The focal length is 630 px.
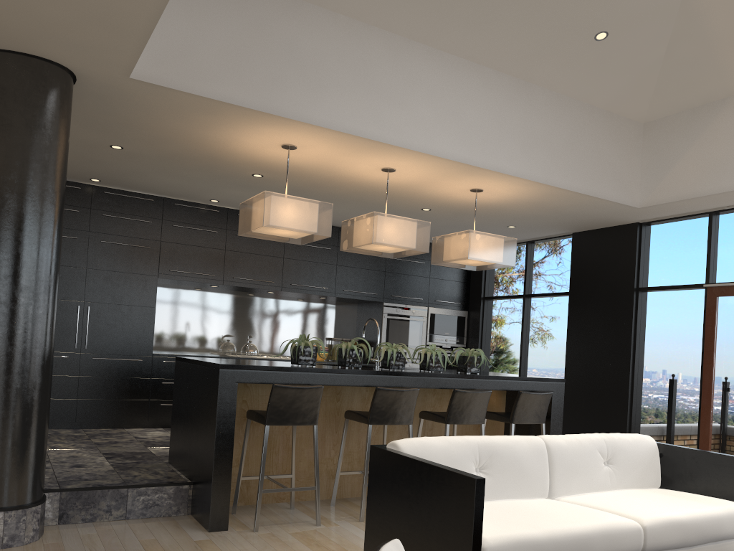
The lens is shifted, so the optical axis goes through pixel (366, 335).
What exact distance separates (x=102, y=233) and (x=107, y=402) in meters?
1.76

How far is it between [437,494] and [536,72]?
400 cm

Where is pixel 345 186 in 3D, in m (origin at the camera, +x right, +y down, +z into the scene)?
(-0.20, -1.41, 5.95)

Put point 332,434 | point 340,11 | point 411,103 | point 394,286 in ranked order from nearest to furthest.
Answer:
point 340,11
point 411,103
point 332,434
point 394,286

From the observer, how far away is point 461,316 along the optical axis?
8.93 metres

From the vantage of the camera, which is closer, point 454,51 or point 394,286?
point 454,51

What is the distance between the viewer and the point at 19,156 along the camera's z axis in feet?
11.5

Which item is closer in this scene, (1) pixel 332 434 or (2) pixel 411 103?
(2) pixel 411 103

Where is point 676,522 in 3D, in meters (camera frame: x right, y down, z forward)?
(1.49, 0.90, 3.05)

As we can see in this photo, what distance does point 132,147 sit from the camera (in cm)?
514

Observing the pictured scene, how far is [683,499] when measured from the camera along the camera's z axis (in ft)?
11.3

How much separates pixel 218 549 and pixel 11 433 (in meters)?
1.33

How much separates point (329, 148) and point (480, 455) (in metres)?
2.75

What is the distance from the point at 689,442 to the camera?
6.14 meters

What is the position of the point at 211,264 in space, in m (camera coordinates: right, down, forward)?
(-1.76, -0.81, 7.13)

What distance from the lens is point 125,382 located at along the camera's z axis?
263 inches

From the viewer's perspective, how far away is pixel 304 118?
170 inches

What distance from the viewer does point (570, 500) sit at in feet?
11.1

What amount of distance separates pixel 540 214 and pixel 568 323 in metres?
1.48

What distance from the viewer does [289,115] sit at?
4.26m

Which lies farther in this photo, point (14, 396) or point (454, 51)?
point (454, 51)

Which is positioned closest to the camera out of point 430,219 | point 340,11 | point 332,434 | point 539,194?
point 340,11

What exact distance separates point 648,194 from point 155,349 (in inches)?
220
